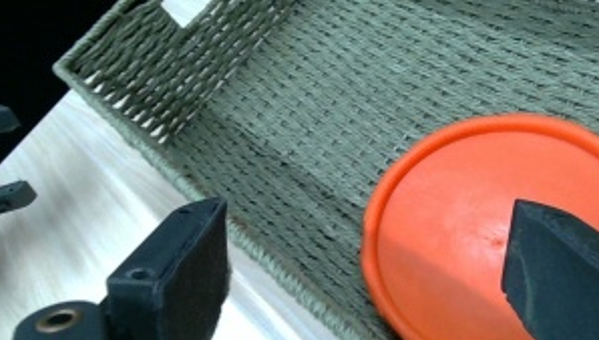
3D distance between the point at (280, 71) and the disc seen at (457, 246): 23 centimetres
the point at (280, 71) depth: 39 centimetres
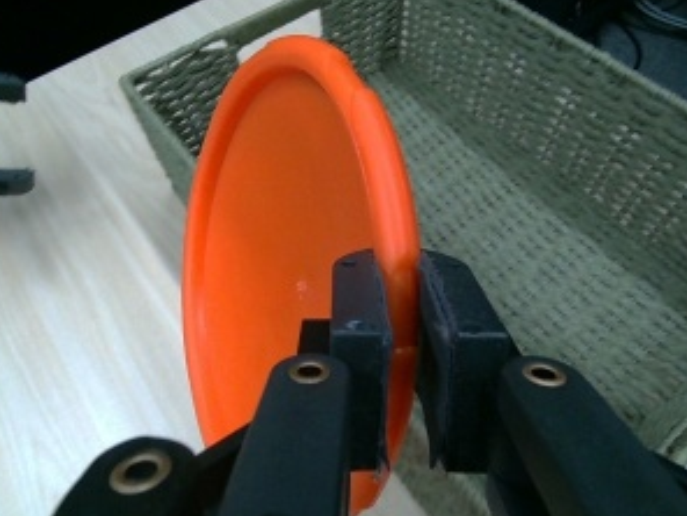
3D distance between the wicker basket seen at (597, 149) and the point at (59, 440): 44 centimetres
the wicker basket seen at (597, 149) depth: 37 centimetres
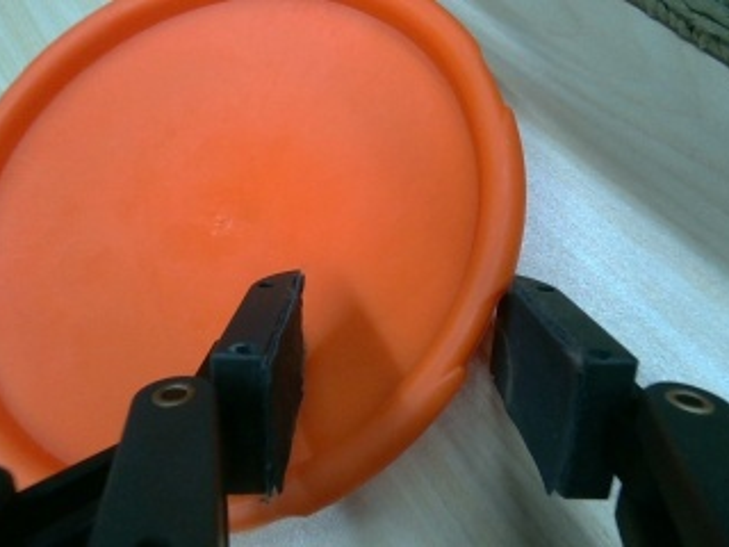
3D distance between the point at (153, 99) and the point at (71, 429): 9 centimetres
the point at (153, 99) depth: 14 centimetres
